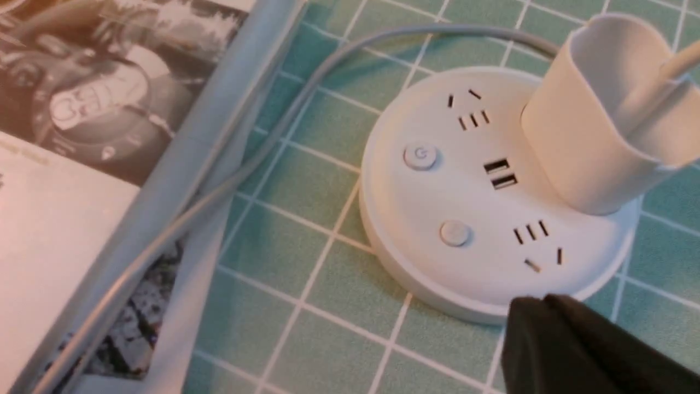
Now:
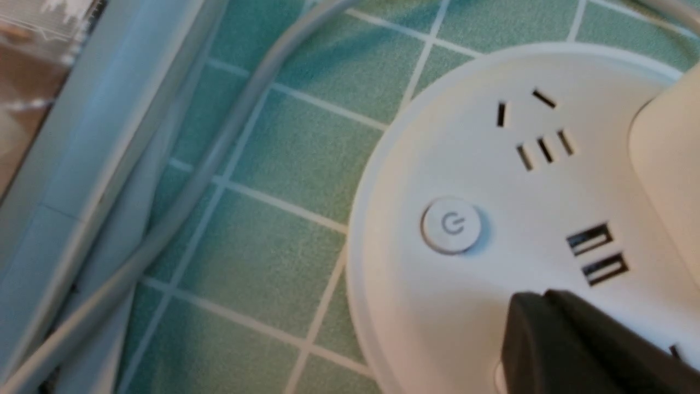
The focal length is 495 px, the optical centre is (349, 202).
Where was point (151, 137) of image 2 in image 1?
[247, 110]
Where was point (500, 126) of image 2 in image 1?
[449, 107]
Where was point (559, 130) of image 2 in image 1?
[482, 110]
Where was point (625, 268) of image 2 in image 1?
[516, 181]
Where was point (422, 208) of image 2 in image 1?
[404, 147]
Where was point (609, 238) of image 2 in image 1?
[507, 166]
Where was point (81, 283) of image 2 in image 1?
[203, 188]
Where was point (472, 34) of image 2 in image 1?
[440, 64]
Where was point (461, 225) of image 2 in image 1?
[425, 154]
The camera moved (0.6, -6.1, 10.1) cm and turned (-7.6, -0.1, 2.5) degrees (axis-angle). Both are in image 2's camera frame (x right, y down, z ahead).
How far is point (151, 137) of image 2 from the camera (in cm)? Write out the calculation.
Match in image 1: (247, 110)
Lens distortion: small
Without the rotation = (247, 110) rotated by (7.6, 0.1, -2.5) degrees = (239, 45)
Disparity in y = 45 - 137 = -92 px
Pixels from centre = 45 - 202 = -157 px
Depth = (focal length * move down - pixels from centre * move ahead) / disparity = (495 * (-6.1) - (-157) * 10.1) / (-92) = (-3019.5 - (-1585.7)) / (-92) = -1433.8 / (-92) = 15.6 cm
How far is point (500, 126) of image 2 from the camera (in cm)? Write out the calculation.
Match in image 1: (449, 107)
Lens distortion: small
Without the rotation = (449, 107) rotated by (7.6, 0.1, -2.5) degrees = (448, 32)
Disparity in y = 32 - 126 = -94 px
Pixels from centre = 32 - 202 = -170 px
Depth = (focal length * move down - pixels from centre * move ahead) / disparity = (495 * (-6.1) - (-170) * 10.1) / (-94) = (-3019.5 - (-1717)) / (-94) = -1302.5 / (-94) = 13.9 cm
